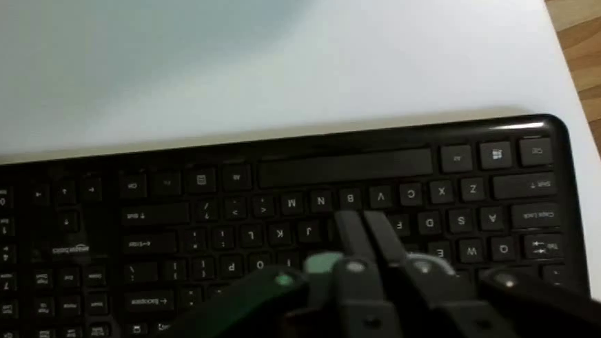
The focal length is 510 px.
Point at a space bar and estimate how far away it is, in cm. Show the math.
Pixel: (401, 163)
Edges: (258, 175), (432, 161)
Size in pixels = √((432 - 258)² + (175 - 161)²) = 175 px
Real size ≈ 11.1 cm
Depth = focal length · real size / size in pixels = 510 · 11.1 / 175 = 32.3 cm
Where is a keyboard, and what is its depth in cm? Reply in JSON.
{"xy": [70, 249], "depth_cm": 34.9}
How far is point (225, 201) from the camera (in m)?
0.335
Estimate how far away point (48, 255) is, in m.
0.350
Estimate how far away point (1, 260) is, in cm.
35.4
